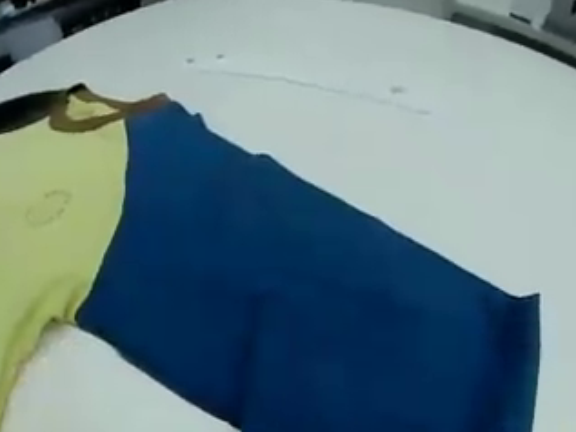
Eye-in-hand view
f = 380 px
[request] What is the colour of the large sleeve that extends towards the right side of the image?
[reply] The large sleeve is blue.
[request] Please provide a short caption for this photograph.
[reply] A multicoloured garment lies spread out on a pale tabletop.
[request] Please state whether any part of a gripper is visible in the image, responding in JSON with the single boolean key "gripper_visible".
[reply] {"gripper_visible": false}
[request] Give me the depth of the spot at (424, 262). Use metres.
[reply] 0.177
[request] how far is it the blue sleeve located at (307, 331) to the brown collar located at (111, 108)
Use metres.
[reply] 0.277
